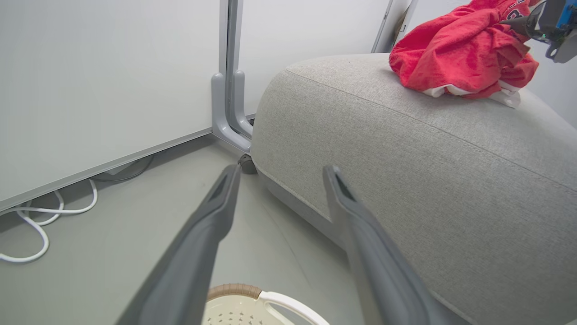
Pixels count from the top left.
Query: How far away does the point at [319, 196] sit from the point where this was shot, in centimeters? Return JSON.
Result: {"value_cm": 40.3}
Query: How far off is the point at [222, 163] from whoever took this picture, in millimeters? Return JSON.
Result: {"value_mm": 675}
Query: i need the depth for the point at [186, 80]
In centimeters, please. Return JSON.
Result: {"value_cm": 54.9}
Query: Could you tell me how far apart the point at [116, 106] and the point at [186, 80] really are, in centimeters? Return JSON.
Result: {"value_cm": 16.8}
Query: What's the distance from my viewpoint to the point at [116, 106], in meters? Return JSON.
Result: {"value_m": 0.447}
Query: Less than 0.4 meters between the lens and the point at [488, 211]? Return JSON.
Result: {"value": true}
